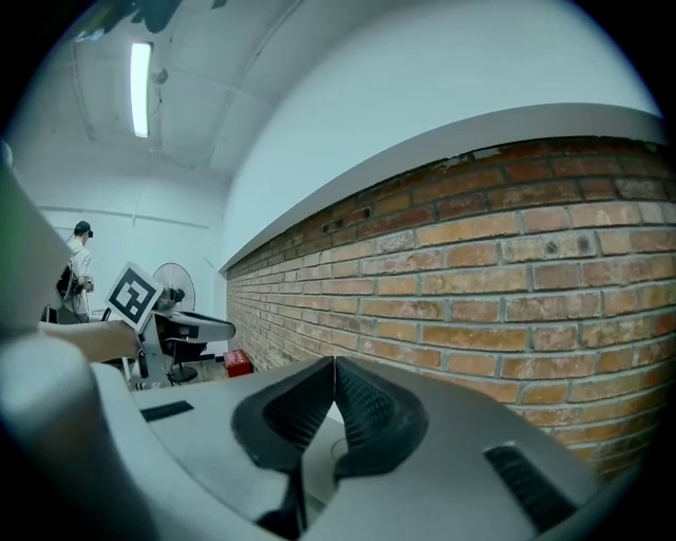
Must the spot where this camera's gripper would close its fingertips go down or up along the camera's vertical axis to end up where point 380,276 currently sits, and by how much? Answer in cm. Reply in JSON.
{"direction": "up", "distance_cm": 4.1}

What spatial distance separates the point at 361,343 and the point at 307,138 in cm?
77.1

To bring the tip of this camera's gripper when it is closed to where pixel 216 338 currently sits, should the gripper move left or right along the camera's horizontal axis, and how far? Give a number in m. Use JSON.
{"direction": "left", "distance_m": 0.177}

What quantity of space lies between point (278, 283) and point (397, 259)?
67.4 centimetres

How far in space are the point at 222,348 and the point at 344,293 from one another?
2.50 m

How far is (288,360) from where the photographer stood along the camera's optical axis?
713 mm

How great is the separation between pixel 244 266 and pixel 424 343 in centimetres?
154.8

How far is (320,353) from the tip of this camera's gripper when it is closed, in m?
0.53

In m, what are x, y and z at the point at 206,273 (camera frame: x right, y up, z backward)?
(-1.919, -0.014, -1.932)

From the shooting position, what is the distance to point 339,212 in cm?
56.4

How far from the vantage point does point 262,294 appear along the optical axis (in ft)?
3.28

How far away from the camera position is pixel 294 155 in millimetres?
579

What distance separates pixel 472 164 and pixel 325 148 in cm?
41.3

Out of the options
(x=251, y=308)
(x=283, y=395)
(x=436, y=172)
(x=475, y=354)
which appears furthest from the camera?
(x=251, y=308)

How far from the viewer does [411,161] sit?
0.31 metres

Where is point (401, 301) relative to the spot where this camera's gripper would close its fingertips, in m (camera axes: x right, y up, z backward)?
(0.165, -0.021, -0.274)

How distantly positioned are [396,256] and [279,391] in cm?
39.6

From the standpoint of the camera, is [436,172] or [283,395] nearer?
[283,395]

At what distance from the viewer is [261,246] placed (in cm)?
109.9

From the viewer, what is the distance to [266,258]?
999mm

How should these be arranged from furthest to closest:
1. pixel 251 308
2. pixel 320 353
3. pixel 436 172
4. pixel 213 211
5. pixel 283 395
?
pixel 213 211 > pixel 251 308 > pixel 320 353 > pixel 436 172 > pixel 283 395

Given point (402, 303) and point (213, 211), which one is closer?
point (402, 303)

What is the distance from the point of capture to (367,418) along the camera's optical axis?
2.75 inches

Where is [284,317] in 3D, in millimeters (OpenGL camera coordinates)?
(-272, -229, -766)

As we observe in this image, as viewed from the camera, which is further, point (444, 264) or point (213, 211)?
point (213, 211)

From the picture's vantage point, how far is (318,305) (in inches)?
23.46

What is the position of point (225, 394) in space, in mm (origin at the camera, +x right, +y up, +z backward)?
(-51, -55, -52)
